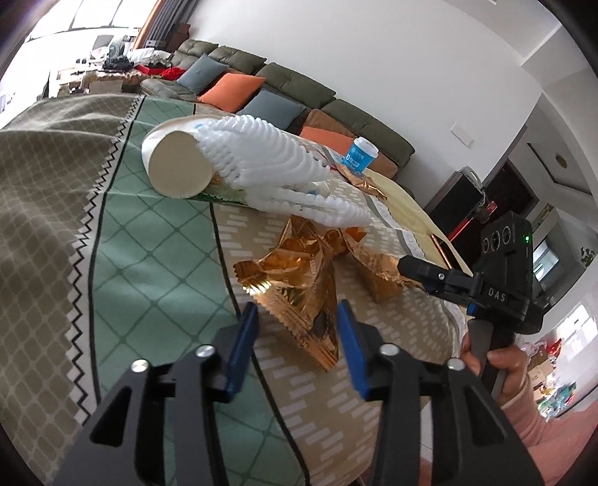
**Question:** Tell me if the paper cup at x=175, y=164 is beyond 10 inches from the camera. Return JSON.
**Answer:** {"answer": false}

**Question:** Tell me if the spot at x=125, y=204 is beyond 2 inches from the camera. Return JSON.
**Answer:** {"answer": true}

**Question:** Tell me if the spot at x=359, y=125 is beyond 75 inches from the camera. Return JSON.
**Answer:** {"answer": false}

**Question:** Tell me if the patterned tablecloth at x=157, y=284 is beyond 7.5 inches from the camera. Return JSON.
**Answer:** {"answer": false}

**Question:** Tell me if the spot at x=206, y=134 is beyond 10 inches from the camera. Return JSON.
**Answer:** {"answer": false}

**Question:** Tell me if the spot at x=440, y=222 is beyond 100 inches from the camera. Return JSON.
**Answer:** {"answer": false}

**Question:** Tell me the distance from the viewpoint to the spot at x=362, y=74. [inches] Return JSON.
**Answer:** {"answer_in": 54.3}

